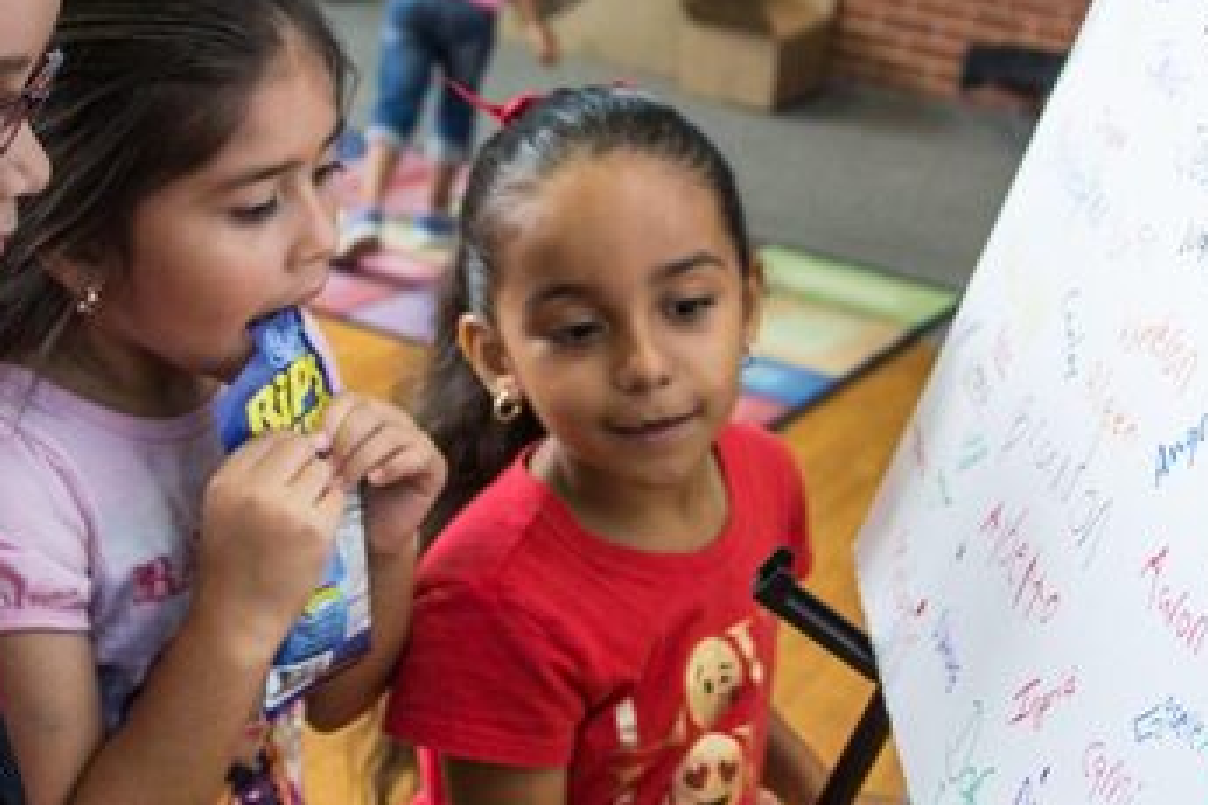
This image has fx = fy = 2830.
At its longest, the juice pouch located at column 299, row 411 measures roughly 14 cm.
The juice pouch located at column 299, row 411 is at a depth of 112 cm.
